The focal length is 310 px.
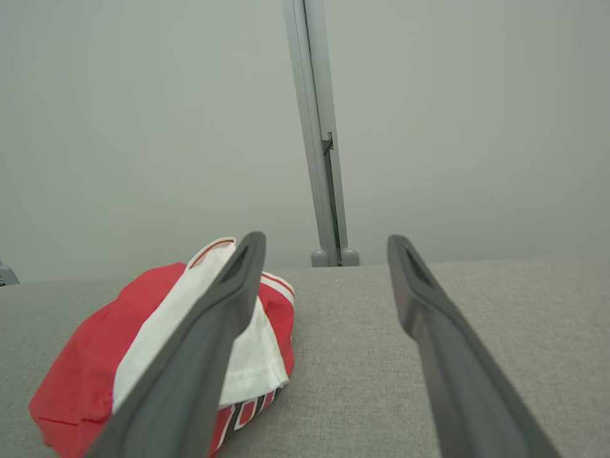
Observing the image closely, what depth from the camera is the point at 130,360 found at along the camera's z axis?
16.4 cm

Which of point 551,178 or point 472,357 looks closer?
point 472,357

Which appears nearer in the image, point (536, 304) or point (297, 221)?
point (536, 304)

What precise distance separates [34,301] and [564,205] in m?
0.915

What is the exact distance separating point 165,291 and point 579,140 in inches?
26.98

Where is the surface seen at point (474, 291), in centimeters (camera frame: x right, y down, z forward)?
(18.2, 6.7, 32.0)

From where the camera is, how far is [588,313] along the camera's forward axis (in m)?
0.259

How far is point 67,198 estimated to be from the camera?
800mm

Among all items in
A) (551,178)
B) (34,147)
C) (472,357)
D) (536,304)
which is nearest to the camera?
(472,357)

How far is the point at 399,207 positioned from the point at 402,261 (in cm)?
57.2

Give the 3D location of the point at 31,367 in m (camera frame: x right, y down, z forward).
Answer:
(-0.270, 0.137, 0.315)

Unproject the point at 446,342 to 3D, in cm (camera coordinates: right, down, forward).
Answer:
(3.1, 2.5, 6.6)

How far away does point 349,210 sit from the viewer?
66.3 centimetres

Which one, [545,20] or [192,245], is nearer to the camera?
[545,20]

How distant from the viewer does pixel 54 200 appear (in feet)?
2.665

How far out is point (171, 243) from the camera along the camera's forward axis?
0.793m

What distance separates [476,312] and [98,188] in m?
0.834

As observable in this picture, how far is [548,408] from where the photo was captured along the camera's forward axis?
0.190 metres

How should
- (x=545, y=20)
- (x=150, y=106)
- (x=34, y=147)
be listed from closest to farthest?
(x=545, y=20) < (x=150, y=106) < (x=34, y=147)

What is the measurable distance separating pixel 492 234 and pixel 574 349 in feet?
1.424

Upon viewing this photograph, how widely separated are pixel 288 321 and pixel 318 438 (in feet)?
0.288

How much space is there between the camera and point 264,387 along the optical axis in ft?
0.652

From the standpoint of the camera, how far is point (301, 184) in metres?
0.658
